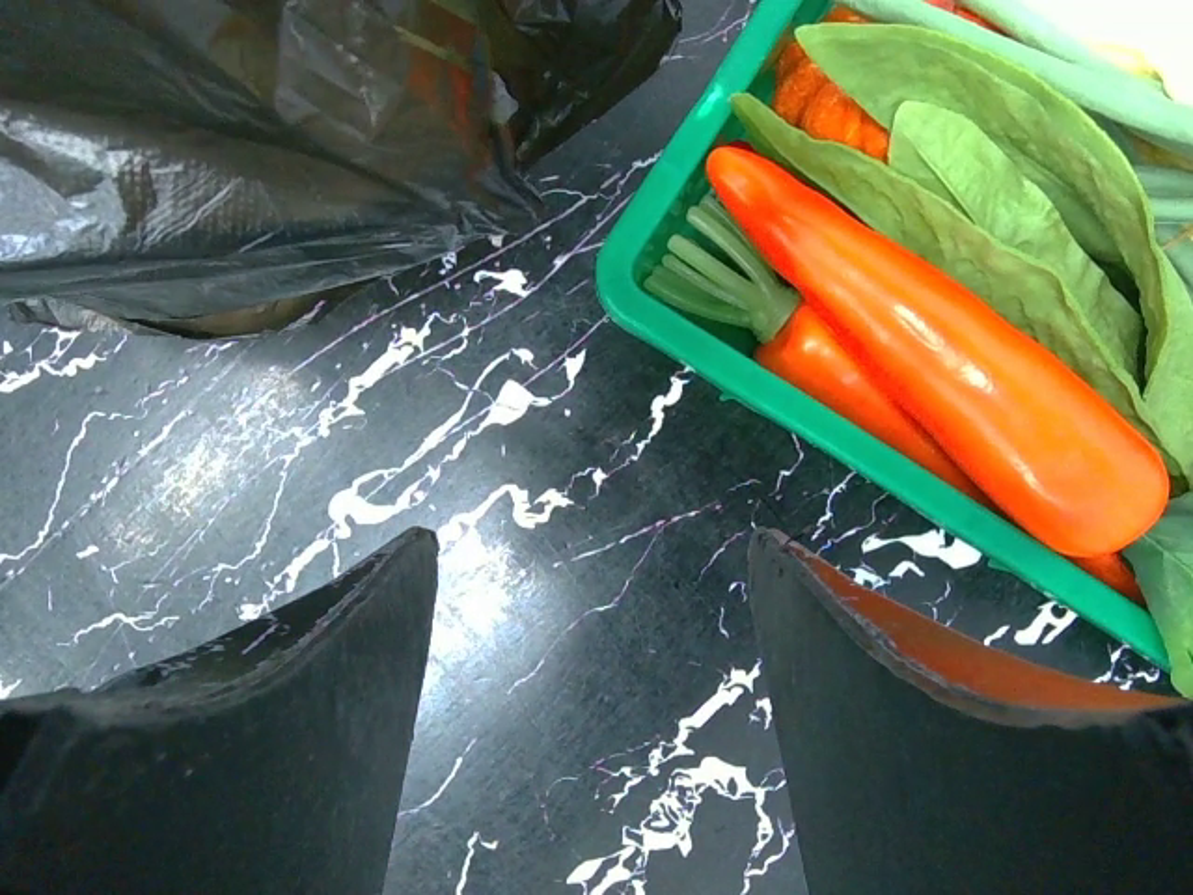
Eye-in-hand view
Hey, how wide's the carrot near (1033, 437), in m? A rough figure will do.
0.04 m
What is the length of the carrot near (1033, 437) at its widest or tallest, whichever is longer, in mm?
172 mm
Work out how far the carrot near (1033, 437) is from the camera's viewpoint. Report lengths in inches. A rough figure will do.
9 in
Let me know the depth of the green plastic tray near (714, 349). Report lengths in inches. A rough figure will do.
9 in
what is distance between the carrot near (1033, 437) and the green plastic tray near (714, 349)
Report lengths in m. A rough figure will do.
0.10 m
